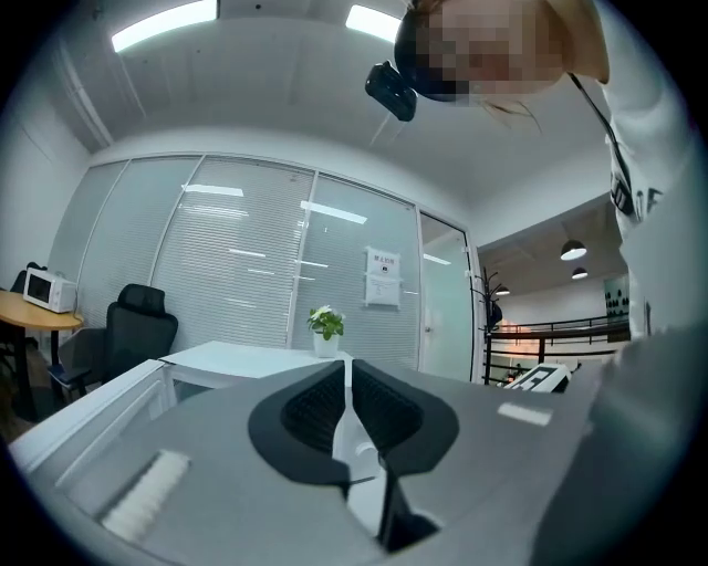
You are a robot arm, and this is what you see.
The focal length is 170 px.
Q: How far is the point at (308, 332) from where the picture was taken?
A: The image puts the point at (308, 332) at a depth of 107 centimeters.
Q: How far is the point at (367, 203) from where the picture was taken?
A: The image puts the point at (367, 203) at a depth of 144 centimeters.
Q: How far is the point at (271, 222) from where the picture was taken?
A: The image puts the point at (271, 222) at a depth of 110 centimeters.
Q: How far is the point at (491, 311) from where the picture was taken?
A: The image puts the point at (491, 311) at a depth of 156 centimeters.
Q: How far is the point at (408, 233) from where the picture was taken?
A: The image puts the point at (408, 233) at a depth of 155 centimeters.
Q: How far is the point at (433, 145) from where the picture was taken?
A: The image puts the point at (433, 145) at a depth of 172 centimeters.
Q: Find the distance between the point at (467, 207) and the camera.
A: From the lens, the point at (467, 207) is about 210 centimeters away.
